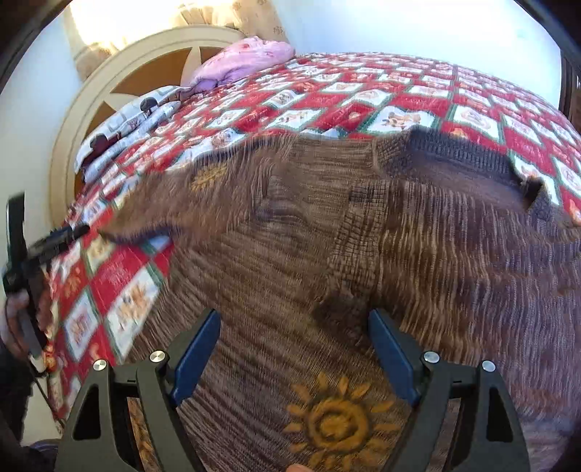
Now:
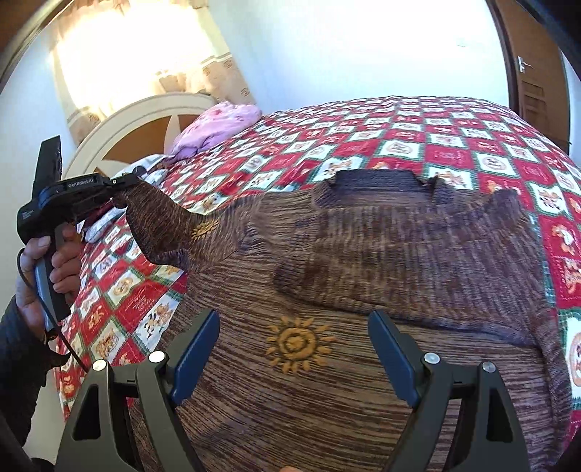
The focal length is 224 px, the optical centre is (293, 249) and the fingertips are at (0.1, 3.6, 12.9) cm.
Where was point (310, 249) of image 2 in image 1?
[374, 247]
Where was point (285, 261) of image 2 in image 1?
[329, 263]
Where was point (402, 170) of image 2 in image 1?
[491, 150]
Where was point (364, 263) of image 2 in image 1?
[457, 299]
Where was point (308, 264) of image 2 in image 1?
[371, 279]
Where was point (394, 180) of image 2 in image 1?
[482, 160]
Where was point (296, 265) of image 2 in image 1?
[350, 277]
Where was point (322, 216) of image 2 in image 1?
[395, 191]
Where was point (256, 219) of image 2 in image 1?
[284, 172]
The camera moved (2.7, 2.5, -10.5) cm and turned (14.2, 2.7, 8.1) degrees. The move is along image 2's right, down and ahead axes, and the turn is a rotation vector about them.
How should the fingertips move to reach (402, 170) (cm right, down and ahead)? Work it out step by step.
Match in image 1: (491, 150)
Lens distortion: too large to triangulate
Depth ≈ 26.7 cm
Right of the camera ≈ 15.0 cm
Down from the camera ≈ -10.9 cm
From the fingertips = (right, down, depth) - fingertips = (15.0, -10.9, 26.7) - (0.1, 3.6, 12.9) = (14.9, -14.5, 13.8) cm
Would closing now pinch that exact spot? no
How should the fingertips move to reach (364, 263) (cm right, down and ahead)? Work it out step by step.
Match in image 1: (457, 299)
Lens distortion: too large to triangulate
Depth ≈ 19.8 cm
Right of the camera ≈ 6.5 cm
Down from the camera ≈ 1.2 cm
From the fingertips = (right, down, depth) - fingertips = (6.5, 1.2, 19.8) - (0.1, 3.6, 12.9) = (6.4, -2.4, 6.9) cm
Would closing now pinch that exact spot? no
